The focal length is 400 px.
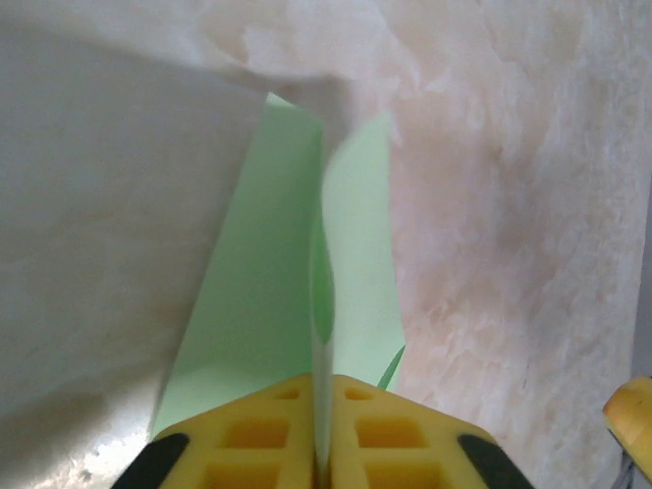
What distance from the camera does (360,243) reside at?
14.4cm

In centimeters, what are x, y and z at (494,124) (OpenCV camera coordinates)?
(8.8, -6.2, 20.0)

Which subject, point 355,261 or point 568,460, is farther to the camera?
point 568,460

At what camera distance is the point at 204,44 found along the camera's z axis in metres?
0.10

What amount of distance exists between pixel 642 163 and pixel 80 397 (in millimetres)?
532

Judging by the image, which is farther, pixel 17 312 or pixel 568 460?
pixel 568 460

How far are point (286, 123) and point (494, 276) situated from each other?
0.15 metres

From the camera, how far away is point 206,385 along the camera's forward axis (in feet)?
0.36

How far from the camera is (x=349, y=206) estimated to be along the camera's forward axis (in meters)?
0.14

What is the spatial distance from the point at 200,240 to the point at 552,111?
244 mm

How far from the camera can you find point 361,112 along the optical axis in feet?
0.45

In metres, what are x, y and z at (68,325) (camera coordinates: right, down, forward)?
(-0.054, 0.017, 0.086)

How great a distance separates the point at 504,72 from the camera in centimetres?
20.2

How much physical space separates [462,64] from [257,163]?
117 millimetres

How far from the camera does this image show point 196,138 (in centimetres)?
10.1

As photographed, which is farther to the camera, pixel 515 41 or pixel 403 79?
pixel 515 41

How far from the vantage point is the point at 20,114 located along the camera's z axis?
0.253 feet

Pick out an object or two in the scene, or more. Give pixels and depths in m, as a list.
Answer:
- paper [265, 306]: 0.119 m
